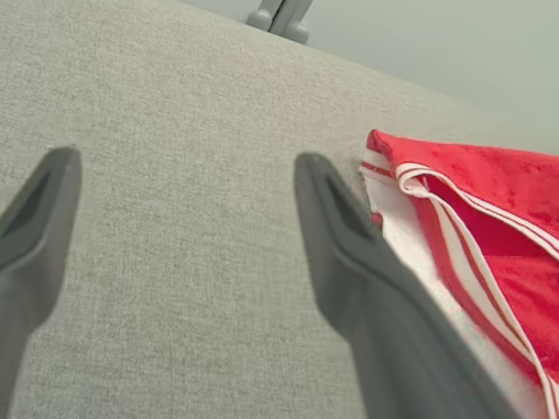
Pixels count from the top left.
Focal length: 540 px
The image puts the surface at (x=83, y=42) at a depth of three hundred fourteen millimetres.
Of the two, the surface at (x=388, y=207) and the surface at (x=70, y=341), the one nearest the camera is the surface at (x=70, y=341).
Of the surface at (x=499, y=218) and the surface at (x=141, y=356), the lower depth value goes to the surface at (x=141, y=356).
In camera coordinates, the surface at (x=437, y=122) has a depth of four hundred eighty-eight millimetres.
